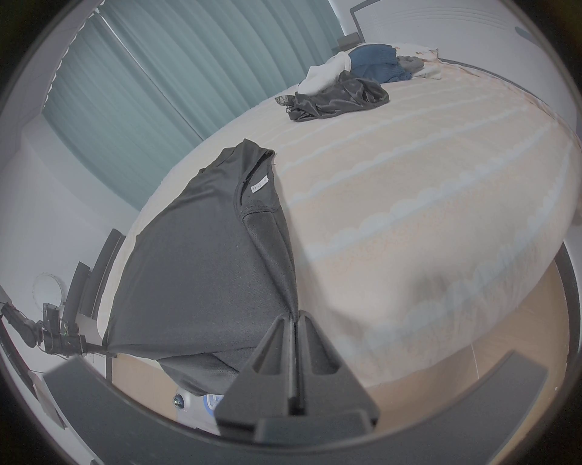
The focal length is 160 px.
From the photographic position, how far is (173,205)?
1.126 ft

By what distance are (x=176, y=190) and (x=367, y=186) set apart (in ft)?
2.126

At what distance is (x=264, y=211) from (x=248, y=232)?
28 millimetres

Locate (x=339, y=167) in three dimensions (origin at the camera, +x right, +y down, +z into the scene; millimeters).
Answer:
(60, -80, 181)

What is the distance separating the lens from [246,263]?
0.499 feet

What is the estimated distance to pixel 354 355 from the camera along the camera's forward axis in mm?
83

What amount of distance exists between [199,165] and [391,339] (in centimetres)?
71.8

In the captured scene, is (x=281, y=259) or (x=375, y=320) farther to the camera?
(x=281, y=259)

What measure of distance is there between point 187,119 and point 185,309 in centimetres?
182.3

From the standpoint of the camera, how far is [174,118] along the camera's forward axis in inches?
44.41

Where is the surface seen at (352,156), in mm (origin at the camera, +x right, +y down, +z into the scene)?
(79, -97, 181)

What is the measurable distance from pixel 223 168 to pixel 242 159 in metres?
0.062

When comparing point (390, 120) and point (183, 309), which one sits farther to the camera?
point (390, 120)

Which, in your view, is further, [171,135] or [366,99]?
[171,135]

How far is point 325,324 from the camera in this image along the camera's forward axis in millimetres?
100

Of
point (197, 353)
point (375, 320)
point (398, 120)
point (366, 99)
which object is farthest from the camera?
point (366, 99)

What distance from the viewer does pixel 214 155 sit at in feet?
1.675

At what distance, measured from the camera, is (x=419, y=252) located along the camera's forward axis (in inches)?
3.67

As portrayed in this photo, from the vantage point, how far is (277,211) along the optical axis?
0.557ft

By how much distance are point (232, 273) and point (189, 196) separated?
265 millimetres

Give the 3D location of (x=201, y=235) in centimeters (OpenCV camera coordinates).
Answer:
(-13.5, 0.4, 21.9)

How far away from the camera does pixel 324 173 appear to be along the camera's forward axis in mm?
187

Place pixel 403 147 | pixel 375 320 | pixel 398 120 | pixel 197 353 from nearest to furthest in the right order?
1. pixel 375 320
2. pixel 197 353
3. pixel 403 147
4. pixel 398 120
